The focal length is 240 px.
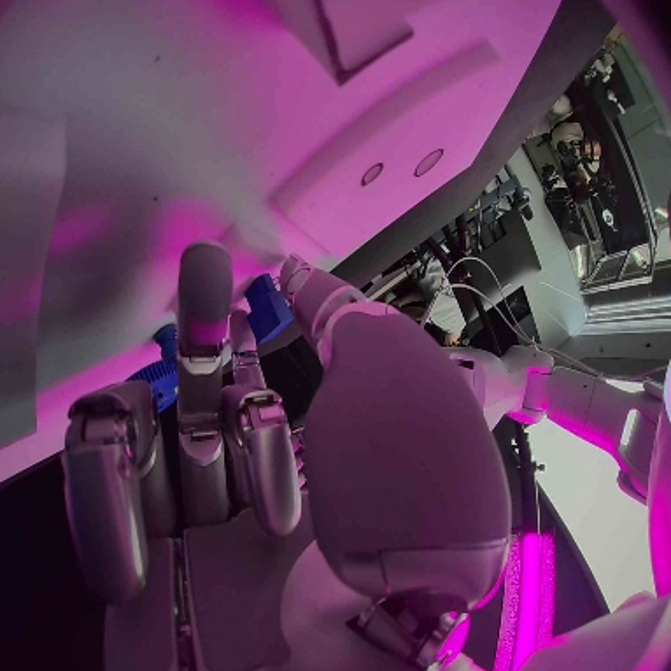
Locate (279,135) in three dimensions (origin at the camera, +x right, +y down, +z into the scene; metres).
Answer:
(-0.016, -0.051, 0.065)

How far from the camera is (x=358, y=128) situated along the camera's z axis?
0.08 m

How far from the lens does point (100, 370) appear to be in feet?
0.28

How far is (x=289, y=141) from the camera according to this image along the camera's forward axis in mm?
69

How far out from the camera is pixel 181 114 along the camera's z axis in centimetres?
3.8

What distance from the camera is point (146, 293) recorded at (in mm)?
78

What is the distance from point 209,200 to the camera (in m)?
0.07

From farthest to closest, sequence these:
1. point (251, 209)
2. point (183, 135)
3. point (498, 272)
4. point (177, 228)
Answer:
point (498, 272) → point (251, 209) → point (177, 228) → point (183, 135)

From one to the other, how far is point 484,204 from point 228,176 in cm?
147.7

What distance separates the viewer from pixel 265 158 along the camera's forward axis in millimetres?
69

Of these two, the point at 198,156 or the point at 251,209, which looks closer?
the point at 198,156

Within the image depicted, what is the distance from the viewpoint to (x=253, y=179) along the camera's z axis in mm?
74

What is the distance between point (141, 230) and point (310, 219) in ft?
0.25

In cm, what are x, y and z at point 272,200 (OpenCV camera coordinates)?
(-2.5, -4.5, 9.0)

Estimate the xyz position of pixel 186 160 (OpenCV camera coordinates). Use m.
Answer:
(-0.038, -0.039, 0.049)

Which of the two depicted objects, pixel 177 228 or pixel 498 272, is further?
pixel 498 272

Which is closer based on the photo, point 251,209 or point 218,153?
point 218,153

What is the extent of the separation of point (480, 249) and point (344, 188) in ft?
4.68

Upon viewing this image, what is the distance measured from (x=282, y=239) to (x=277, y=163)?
49 mm

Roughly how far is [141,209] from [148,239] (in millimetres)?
12

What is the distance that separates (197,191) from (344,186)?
0.214 feet

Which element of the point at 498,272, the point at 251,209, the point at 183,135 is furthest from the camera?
the point at 498,272

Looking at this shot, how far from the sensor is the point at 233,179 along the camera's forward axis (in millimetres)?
68
